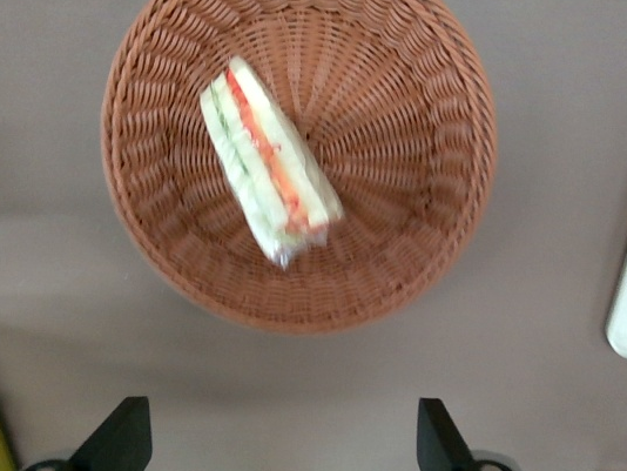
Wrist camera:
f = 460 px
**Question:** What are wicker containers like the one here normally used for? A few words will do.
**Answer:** Holding or serving food

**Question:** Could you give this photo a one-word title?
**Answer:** Lunch

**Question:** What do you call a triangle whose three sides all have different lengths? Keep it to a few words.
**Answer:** A scalene triangle

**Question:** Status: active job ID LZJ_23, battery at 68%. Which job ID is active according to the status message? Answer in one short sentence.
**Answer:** The active job ID is LZJ_23.

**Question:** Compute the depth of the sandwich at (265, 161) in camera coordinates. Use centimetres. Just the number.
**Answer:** 30.4

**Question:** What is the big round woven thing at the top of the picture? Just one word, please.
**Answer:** Basket

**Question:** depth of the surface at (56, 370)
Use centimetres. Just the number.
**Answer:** 48.2

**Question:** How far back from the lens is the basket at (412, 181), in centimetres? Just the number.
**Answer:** 38.8

